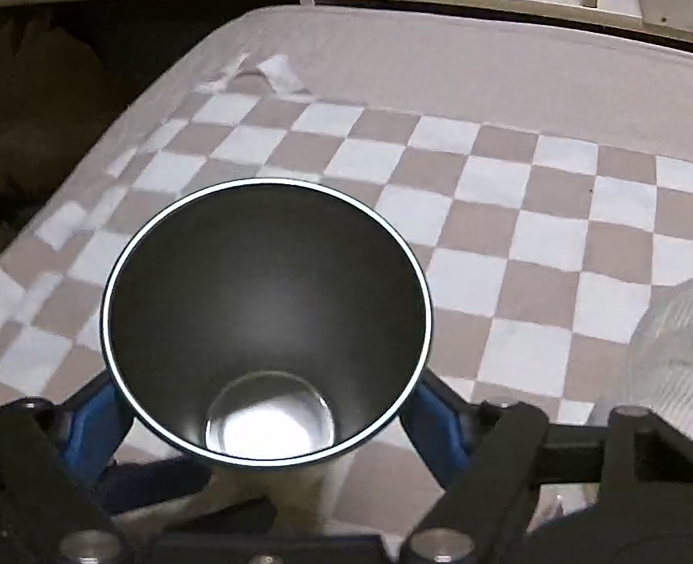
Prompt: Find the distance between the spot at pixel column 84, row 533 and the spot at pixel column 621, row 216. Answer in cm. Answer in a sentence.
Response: distance from the spot at pixel column 84, row 533 to the spot at pixel column 621, row 216 is roughly 33.3 centimetres

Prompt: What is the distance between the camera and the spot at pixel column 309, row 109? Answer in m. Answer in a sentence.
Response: Measured from the camera, the spot at pixel column 309, row 109 is 0.412 metres away.

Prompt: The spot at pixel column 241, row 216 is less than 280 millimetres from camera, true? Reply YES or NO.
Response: YES

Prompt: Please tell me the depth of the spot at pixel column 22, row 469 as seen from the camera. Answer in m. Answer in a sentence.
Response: The depth of the spot at pixel column 22, row 469 is 0.068 metres.

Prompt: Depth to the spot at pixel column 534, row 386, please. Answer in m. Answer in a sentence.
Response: The distance between the lens and the spot at pixel column 534, row 386 is 0.265 metres.

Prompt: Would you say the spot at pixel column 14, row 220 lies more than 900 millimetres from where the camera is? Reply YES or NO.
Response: NO

